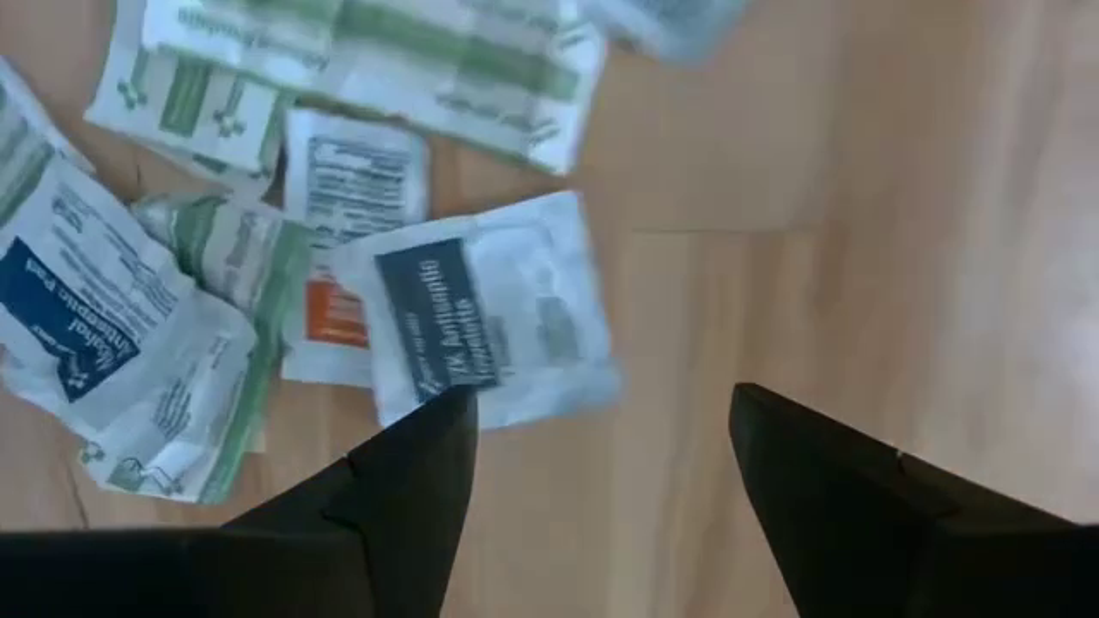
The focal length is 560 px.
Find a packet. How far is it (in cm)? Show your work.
Pixel: (474, 284)
Edges: (373, 346), (598, 295)
Apparent size = √((598 − 373)² + (346 − 295)²) = 231 px
Physical size ≈ 5.4 cm
Depth = focal length × physical size / apparent size = 560 × 5.4 / 231 = 13.1 cm
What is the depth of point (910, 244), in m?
0.128
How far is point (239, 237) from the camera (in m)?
0.122
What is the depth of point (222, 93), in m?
0.114
